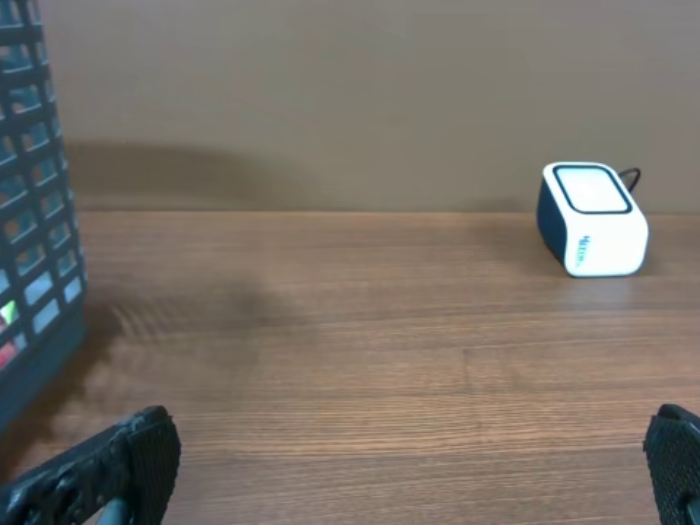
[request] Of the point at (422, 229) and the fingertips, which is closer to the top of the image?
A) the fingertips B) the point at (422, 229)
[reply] B
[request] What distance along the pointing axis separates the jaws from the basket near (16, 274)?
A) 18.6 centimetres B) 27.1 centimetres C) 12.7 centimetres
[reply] A
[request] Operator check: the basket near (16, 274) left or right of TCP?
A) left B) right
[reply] A
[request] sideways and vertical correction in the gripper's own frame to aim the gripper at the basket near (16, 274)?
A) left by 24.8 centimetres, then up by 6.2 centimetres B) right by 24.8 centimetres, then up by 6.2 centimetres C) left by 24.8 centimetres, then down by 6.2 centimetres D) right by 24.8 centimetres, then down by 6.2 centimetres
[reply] C
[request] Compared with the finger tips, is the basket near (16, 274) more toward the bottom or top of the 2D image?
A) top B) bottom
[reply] A
